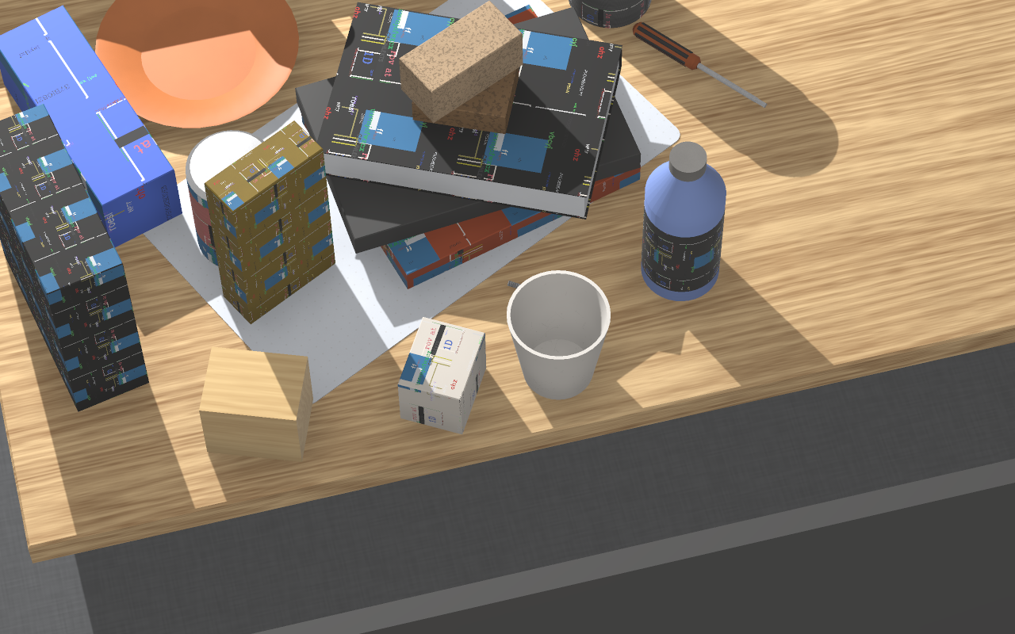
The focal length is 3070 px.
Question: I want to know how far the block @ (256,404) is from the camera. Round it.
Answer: 8 ft

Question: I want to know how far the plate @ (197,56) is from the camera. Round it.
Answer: 9 ft

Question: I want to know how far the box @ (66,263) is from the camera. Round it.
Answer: 8 ft

